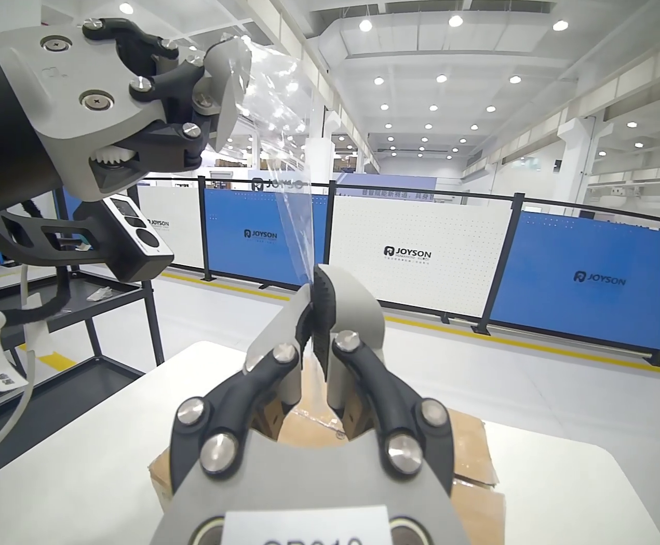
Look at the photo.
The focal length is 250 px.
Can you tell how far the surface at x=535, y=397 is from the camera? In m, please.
The surface at x=535, y=397 sits 1.43 metres from the camera.
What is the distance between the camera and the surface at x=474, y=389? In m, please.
From the lens, the surface at x=474, y=389 is about 1.48 metres away.
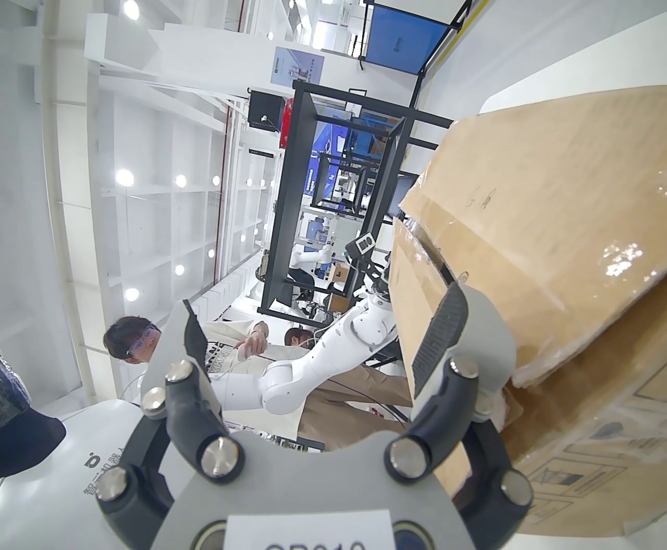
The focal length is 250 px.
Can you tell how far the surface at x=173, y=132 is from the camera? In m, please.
The surface at x=173, y=132 sits 4.63 metres from the camera.
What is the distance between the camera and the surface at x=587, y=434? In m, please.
From the lens, the surface at x=587, y=434 is about 0.10 metres away.
